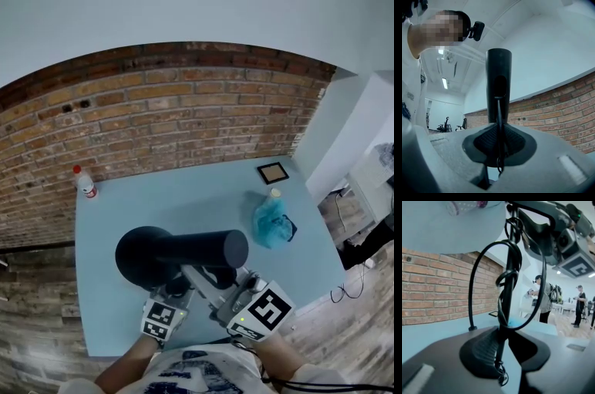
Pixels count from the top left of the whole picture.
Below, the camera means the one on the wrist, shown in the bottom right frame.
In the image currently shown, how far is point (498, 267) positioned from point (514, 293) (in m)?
0.445

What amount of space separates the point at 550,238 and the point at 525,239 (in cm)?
5.0

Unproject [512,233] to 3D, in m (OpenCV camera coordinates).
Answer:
(0.025, -0.112, 0.089)

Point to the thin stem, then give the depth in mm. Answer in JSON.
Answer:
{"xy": [507, 293], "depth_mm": 98}

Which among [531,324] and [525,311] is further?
[525,311]

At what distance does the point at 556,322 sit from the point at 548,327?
2.607 m

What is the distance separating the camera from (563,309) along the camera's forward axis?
11.188ft

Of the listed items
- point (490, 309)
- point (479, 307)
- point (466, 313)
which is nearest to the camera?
point (466, 313)

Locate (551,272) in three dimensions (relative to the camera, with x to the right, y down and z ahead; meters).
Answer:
(4.085, -1.895, 4.240)

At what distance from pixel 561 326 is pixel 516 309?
227.2cm

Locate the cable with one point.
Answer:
(470, 284)

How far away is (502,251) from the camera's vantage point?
72.1 centimetres

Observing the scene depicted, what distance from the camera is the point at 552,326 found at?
1.869 ft

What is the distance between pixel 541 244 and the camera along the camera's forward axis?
0.268 ft

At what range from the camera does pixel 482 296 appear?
0.772 metres

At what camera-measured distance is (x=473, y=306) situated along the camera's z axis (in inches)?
27.27

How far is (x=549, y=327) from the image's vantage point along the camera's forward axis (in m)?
0.538

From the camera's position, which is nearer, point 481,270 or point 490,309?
point 481,270

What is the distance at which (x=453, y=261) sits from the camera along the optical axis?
45.3 centimetres
